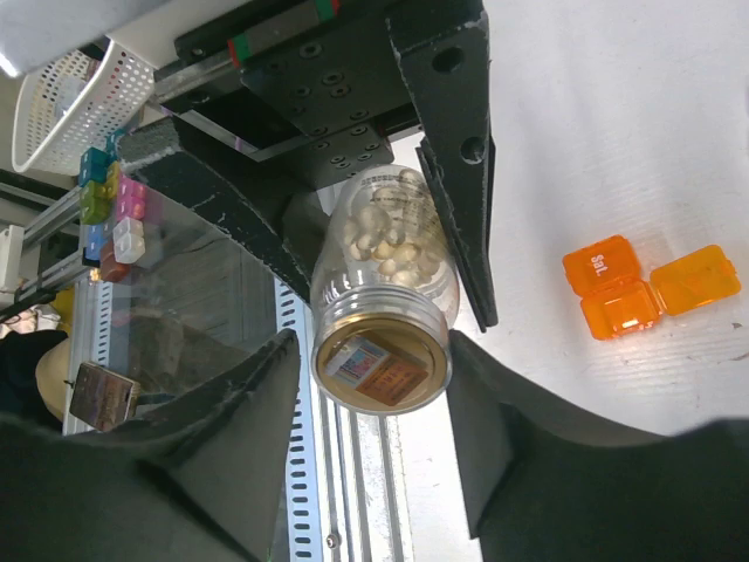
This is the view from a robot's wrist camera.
[INFO] gap fingertips the bottle: 2.6 centimeters
